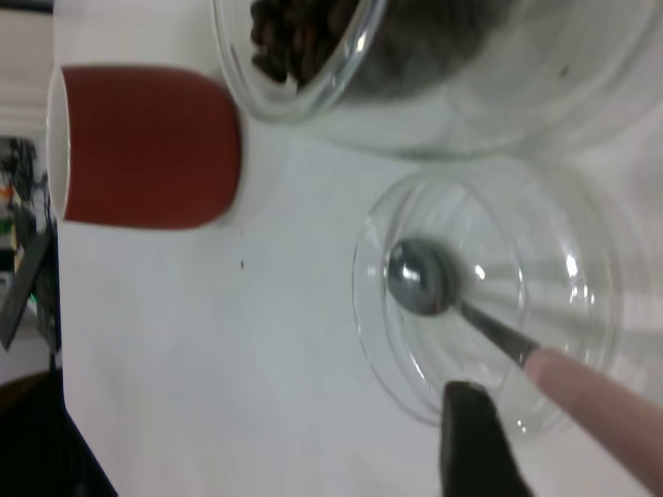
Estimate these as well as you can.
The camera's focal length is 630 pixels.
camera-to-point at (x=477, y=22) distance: 18.2 centimeters.
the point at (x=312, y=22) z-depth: 14.2 centimeters.
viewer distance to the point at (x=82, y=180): 30.1 centimeters.
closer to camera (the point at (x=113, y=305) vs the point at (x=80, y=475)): The point at (x=113, y=305).
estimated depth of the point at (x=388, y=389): 23.9 centimeters.
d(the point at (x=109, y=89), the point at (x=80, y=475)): 191.9 centimeters.
